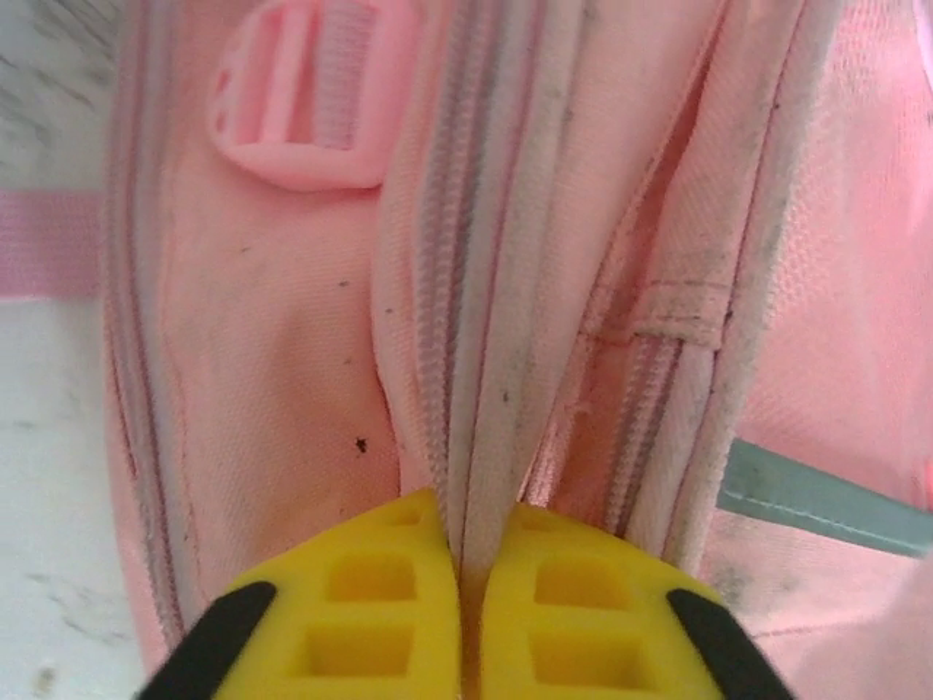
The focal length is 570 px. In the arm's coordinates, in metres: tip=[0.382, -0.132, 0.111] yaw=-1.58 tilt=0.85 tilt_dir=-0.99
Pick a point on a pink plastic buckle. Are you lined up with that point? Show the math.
Pink plastic buckle: pixel (309, 88)
Spot straight below the gripper: (370, 482)
Gap right in the picture ~ -0.010 m
Gap up in the picture ~ 0.078 m
Picture right, in the arm's axes = (cos(yaw), sin(yaw)) = (cos(-1.58), sin(-1.58)) = (-0.009, -1.000)
Picture up, in the arm's axes = (-sin(yaw), cos(yaw)) = (1.000, -0.009)
Move = gap right * picture right + gap up * picture up = -0.010 * (-0.009, -1.000) + 0.078 * (1.000, -0.009) = (0.078, 0.009) m
Target = tip + move = (0.382, -0.132) + (0.078, 0.009) = (0.460, -0.123) m
Distance to move = sqrt(0.078**2 + 0.009**2) = 0.079 m
Lined up (within 0.02 m)? 0.079 >= 0.02, so no
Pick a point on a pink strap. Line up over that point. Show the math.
Pink strap: pixel (50, 229)
Spot straight below the gripper: (370, 482)
Gap right in the picture ~ -0.044 m
Gap up in the picture ~ 0.053 m
Picture right, in the arm's axes = (cos(yaw), sin(yaw)) = (cos(-1.58), sin(-1.58)) = (-0.009, -1.000)
Picture up, in the arm's axes = (-sin(yaw), cos(yaw)) = (1.000, -0.009)
Move = gap right * picture right + gap up * picture up = -0.044 * (-0.009, -1.000) + 0.053 * (1.000, -0.009) = (0.053, 0.044) m
Target = tip + move = (0.382, -0.132) + (0.053, 0.044) = (0.435, -0.088) m
Distance to move = sqrt(0.053**2 + 0.044**2) = 0.069 m
Already lined up (within 0.02 m)? 0.069 >= 0.02, so no
